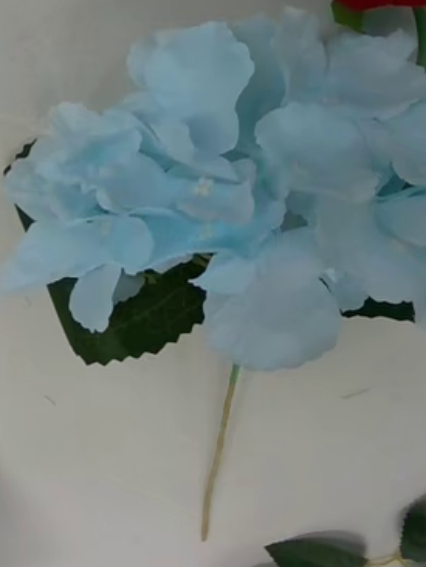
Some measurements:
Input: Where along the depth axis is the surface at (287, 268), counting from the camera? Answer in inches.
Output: About 6.1 inches
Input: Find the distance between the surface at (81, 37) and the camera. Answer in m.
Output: About 0.208 metres
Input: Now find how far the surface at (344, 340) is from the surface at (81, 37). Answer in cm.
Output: About 17.5 centimetres
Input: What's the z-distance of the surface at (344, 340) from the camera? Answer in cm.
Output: About 28.8 centimetres
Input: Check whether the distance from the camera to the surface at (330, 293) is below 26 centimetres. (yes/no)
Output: Yes
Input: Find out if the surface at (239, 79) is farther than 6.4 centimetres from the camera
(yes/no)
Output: Yes
